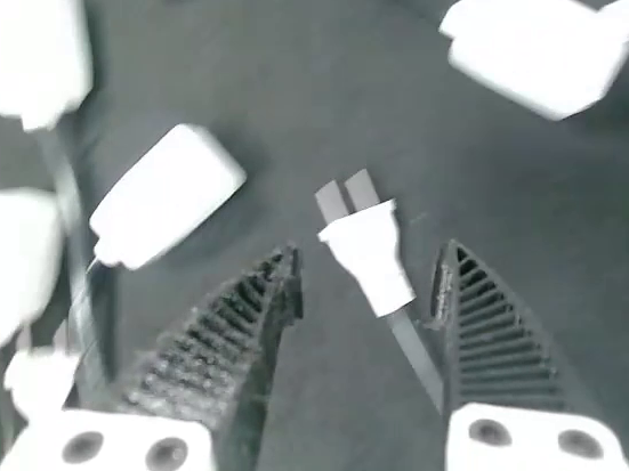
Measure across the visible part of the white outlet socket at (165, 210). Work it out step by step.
True span ≈ 3.2 cm
Opposite edges: (128, 171), (188, 234)
Span in the image = √((188 - 128)² + (234 - 171)²) = 87 px
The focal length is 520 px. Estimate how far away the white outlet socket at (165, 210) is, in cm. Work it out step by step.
Depth = focal length · true span / span in the image = 520 · 3.2 / 87 = 19.1 cm
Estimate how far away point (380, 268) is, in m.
0.192
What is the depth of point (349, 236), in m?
0.191
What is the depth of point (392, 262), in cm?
19.2
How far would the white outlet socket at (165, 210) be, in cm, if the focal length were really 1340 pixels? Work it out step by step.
Depth = focal length · true span / span in the image = 1340 · 3.2 / 87 = 49.3 cm
